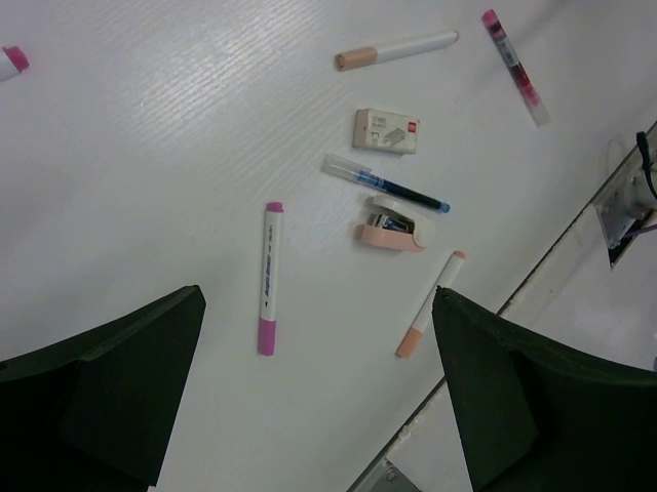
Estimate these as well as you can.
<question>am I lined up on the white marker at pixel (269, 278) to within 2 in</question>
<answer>No</answer>
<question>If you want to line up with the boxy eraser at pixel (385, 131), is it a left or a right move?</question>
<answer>right</answer>
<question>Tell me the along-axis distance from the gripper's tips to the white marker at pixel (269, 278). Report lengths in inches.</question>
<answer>3.9</answer>
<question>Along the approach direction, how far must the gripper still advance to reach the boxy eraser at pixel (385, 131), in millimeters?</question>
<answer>199</answer>
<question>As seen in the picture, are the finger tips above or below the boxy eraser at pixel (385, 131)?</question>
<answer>Below</answer>
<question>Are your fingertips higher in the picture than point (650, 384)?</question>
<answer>Yes</answer>
